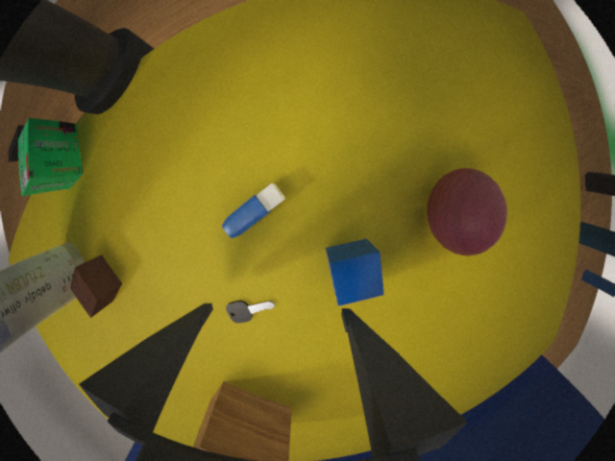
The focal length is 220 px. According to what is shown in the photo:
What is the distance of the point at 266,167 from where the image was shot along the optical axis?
0.452 ft

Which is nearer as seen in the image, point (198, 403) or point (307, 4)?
point (307, 4)

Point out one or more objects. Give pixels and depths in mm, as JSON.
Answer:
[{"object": "cube", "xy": [356, 271], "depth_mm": 122}, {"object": "block", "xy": [245, 425], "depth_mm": 144}, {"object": "key", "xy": [245, 310], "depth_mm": 158}, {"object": "plug", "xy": [253, 210], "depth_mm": 127}, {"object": "ball", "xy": [467, 211], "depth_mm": 94}]

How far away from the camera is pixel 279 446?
13.7 centimetres

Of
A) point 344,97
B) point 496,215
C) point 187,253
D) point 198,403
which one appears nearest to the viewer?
point 496,215

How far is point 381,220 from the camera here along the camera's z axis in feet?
0.478

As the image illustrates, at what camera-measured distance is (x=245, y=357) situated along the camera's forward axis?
17.3cm

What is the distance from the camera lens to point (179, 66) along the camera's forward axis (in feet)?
0.385

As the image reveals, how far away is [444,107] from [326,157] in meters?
0.105

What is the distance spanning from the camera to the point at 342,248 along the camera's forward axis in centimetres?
14.0

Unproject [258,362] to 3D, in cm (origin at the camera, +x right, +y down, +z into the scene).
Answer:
(-4.5, 12.3, 17.5)

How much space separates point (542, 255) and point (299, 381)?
32.0cm

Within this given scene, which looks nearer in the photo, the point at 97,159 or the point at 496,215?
the point at 496,215

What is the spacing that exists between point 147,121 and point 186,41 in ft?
0.246

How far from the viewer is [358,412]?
0.198 meters

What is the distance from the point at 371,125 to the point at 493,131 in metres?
0.120

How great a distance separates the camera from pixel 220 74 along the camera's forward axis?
0.398ft

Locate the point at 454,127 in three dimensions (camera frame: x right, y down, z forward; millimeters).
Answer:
(113, -80, 130)
